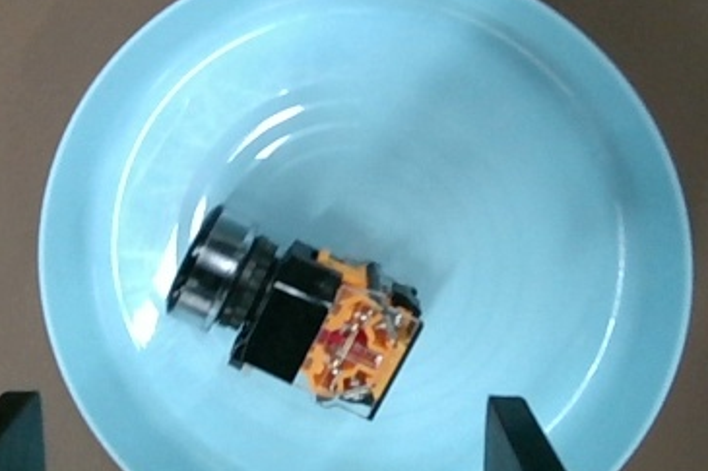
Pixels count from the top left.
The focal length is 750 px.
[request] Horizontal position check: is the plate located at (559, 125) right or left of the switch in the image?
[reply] right
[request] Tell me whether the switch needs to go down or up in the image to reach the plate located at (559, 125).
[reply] up
